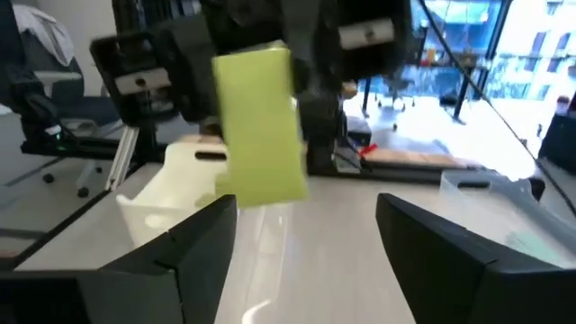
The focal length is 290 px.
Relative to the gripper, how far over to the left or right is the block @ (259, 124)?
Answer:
left: 0.02 m
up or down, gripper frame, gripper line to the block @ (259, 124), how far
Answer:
up: 0.03 m
